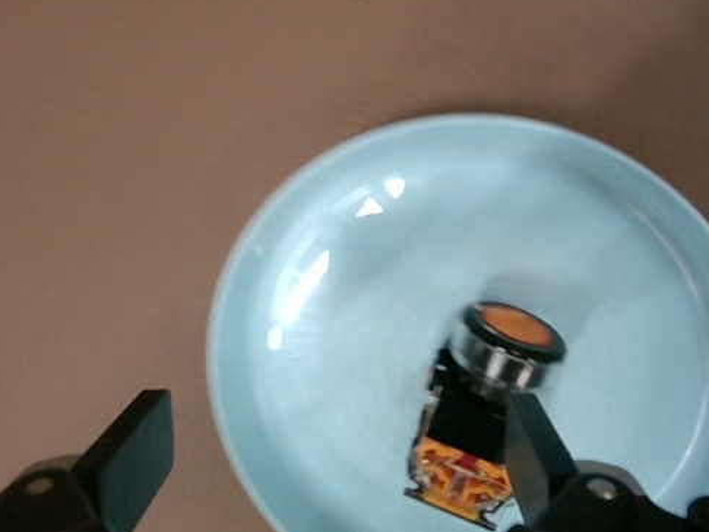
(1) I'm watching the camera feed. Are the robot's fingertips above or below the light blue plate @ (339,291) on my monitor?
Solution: below
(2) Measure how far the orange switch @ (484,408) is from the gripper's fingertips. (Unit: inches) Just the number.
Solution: 1.9
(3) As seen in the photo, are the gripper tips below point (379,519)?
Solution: no
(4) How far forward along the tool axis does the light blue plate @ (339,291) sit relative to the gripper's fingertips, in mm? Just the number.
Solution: 42
